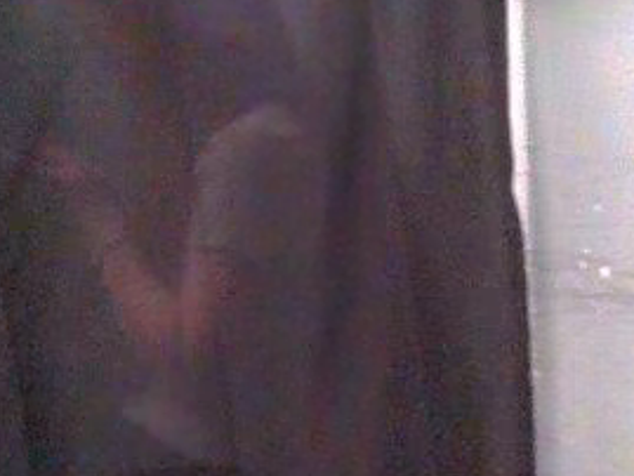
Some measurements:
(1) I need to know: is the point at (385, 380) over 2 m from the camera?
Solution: nope
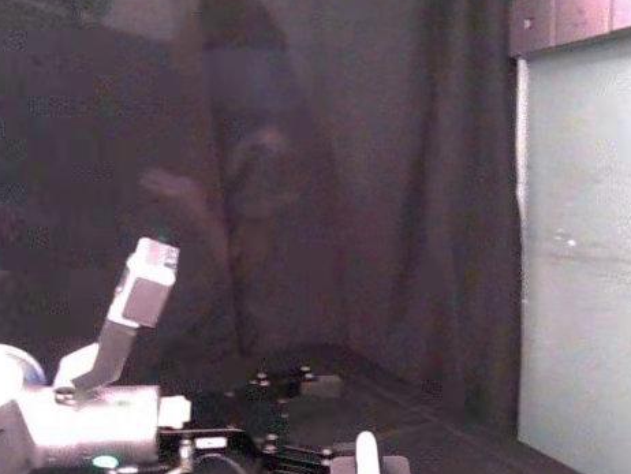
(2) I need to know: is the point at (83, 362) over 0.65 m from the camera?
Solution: nope
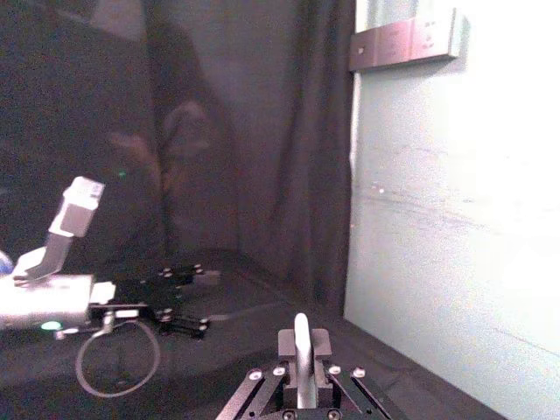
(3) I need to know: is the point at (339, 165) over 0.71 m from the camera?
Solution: yep
